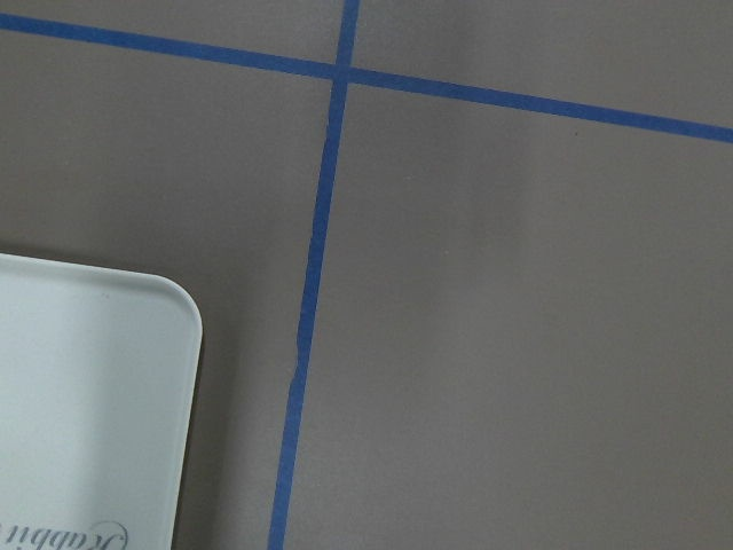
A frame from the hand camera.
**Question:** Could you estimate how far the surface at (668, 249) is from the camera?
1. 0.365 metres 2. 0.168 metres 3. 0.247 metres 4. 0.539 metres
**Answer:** 1

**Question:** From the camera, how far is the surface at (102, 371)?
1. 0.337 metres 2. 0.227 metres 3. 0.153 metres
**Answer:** 1

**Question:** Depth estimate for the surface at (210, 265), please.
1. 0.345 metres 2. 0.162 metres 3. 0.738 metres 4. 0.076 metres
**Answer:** 1

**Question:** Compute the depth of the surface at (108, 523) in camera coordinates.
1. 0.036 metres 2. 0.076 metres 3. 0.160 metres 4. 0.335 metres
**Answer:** 4

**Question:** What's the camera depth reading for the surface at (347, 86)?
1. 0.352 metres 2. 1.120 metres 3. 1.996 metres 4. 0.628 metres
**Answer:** 1

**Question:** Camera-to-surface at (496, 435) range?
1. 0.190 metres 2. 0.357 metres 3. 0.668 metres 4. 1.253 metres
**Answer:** 2

